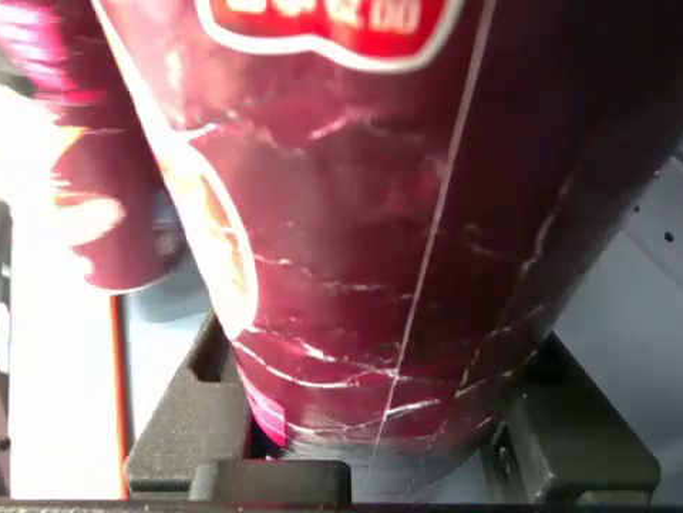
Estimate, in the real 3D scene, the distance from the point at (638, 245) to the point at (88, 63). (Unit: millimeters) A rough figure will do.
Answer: 286 mm
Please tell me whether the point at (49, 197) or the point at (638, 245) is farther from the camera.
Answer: the point at (638, 245)
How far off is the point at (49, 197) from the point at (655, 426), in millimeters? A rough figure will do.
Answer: 291 mm
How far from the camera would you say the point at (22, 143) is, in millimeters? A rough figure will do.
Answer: 174 mm
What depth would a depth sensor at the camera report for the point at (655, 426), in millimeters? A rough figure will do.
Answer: 222 mm
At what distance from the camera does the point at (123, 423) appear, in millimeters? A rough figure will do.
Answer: 230 mm
